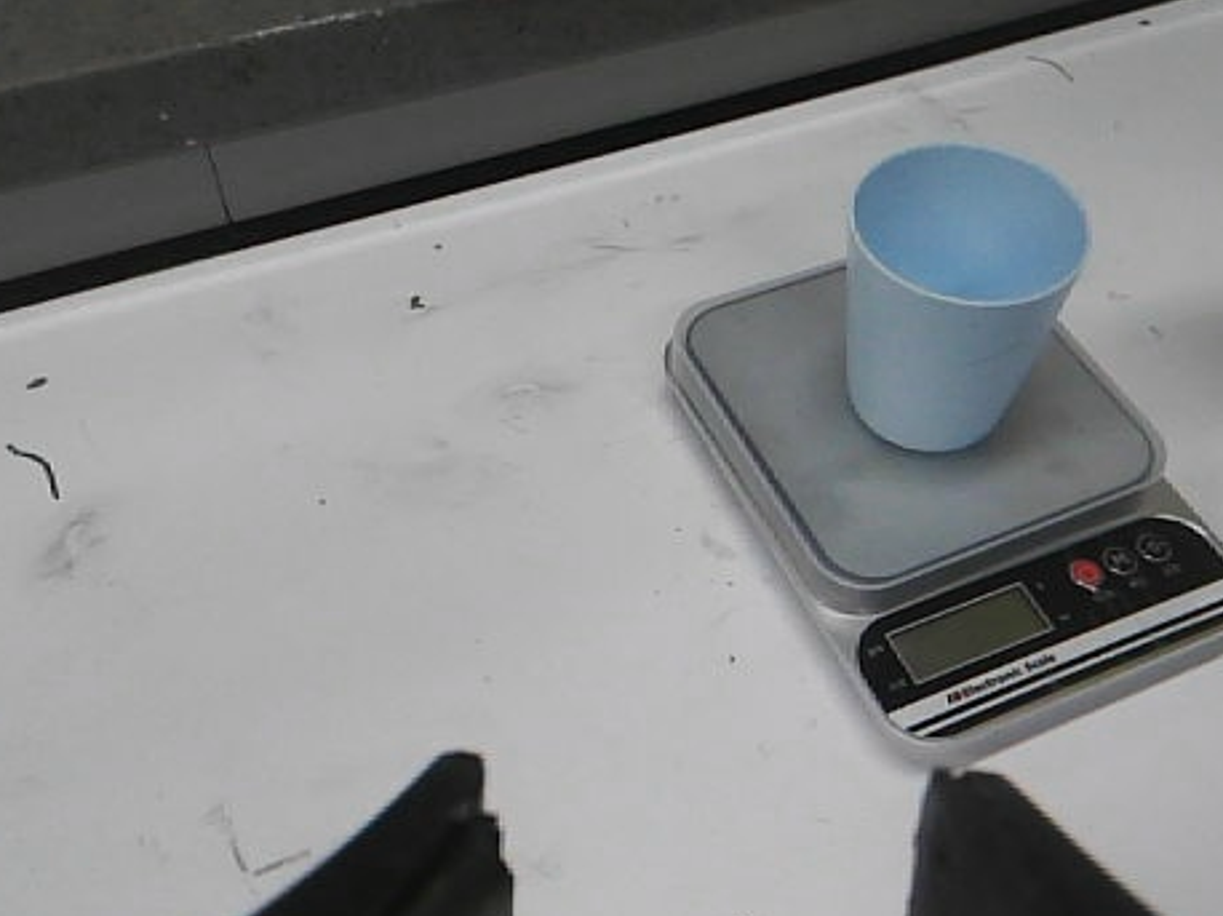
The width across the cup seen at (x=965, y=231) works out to 6.7 cm.
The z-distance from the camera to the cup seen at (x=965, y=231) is 44.8 cm.
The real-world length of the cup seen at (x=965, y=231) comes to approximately 9.9 cm.
